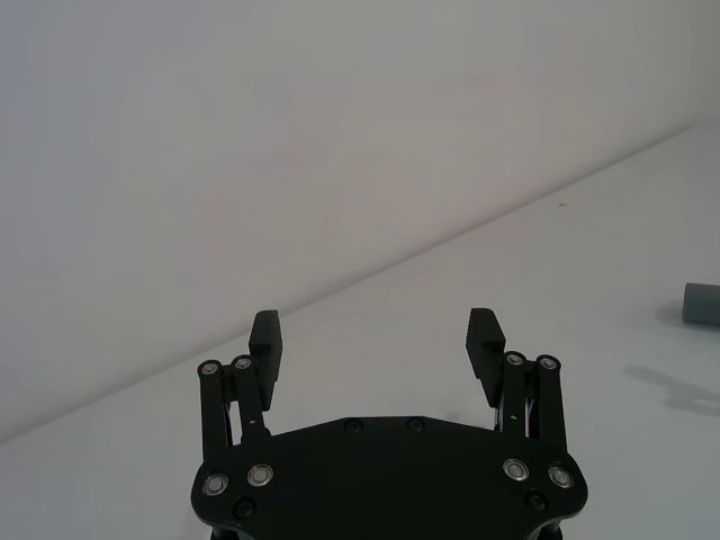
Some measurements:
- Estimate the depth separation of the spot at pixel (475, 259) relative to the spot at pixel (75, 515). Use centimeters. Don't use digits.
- Nineteen centimetres
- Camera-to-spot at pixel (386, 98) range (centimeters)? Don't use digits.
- Forty-one centimetres
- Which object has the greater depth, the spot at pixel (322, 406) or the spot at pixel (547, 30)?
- The spot at pixel (547, 30)
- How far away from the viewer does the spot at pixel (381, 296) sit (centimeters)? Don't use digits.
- Forty-five centimetres
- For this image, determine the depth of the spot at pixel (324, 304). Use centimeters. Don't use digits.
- Forty-six centimetres
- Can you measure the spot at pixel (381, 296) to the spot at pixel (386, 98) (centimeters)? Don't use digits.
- Nineteen centimetres
